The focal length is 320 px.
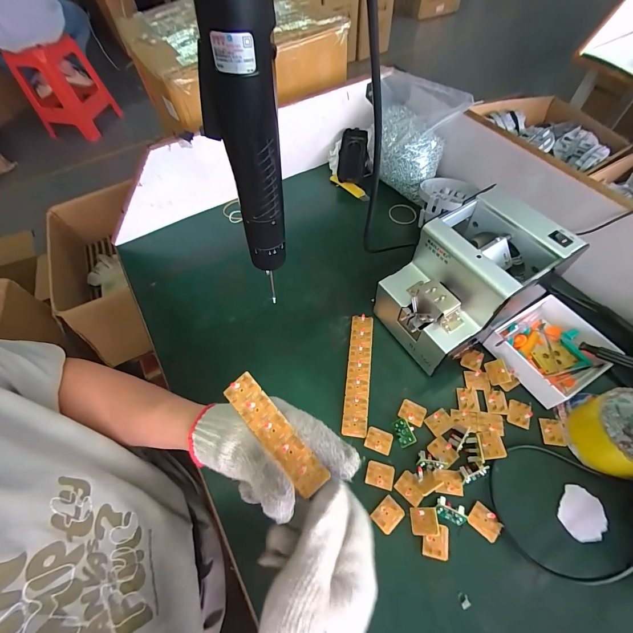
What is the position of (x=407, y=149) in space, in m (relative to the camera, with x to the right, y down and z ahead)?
(0.156, -0.286, 0.547)

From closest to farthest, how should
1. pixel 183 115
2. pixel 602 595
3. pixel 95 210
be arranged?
pixel 602 595, pixel 183 115, pixel 95 210

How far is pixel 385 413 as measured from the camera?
39.6cm

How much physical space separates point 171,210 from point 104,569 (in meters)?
0.514

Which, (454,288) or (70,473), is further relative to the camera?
(454,288)

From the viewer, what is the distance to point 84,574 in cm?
24.3

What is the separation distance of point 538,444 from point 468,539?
13.9 centimetres

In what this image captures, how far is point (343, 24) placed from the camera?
610 millimetres

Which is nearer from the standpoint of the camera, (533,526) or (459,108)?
(533,526)

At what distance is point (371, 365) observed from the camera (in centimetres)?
42.8

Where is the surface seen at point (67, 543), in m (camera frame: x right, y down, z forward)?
(-0.186, 0.170, 0.238)

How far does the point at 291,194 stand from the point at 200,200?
0.176 metres

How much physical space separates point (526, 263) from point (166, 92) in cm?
61.1

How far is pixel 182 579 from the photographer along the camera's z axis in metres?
0.336

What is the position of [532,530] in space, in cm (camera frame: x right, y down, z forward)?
(22.2, 21.9, 32.8)

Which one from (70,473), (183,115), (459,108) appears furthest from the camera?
(183,115)

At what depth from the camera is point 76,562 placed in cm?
24.1

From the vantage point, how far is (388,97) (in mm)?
620

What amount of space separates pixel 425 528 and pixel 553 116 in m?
1.417

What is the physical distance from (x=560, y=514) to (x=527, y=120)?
4.247 feet

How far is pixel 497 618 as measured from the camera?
295 mm

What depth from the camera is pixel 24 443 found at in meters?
0.242
